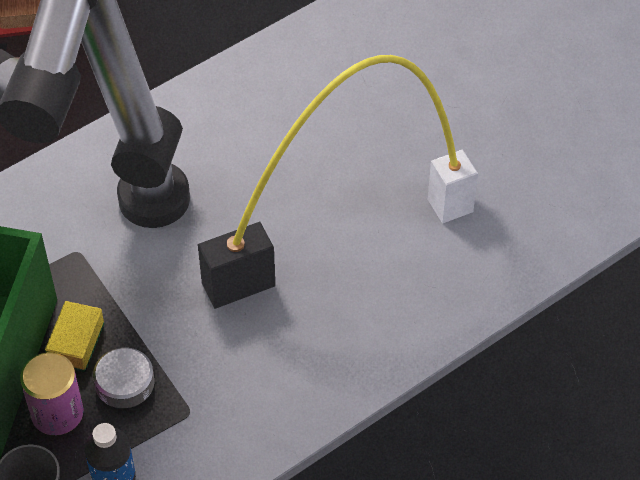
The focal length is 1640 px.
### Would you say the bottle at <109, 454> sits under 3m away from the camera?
yep

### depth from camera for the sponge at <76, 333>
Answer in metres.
2.36m

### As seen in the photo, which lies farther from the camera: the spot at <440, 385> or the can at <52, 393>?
the spot at <440, 385>

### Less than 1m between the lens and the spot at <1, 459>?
nope

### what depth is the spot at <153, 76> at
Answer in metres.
3.66m

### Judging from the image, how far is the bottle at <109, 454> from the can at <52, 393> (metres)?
0.12m

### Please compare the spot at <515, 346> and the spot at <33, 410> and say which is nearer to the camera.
the spot at <33, 410>

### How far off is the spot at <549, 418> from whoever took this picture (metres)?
3.16m

